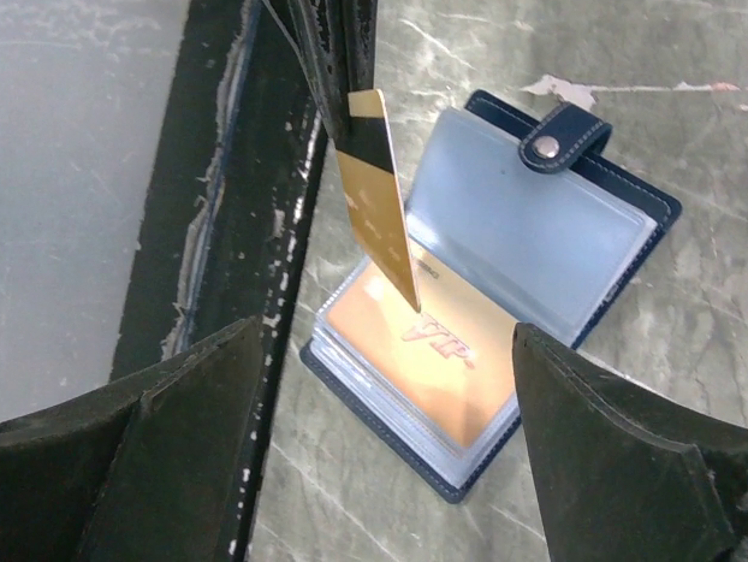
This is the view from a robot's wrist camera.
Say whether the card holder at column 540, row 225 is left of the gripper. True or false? false
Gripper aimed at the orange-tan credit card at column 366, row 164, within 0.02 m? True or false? false
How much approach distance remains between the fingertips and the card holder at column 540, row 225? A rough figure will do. 6 cm
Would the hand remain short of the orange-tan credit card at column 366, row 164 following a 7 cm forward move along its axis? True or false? false
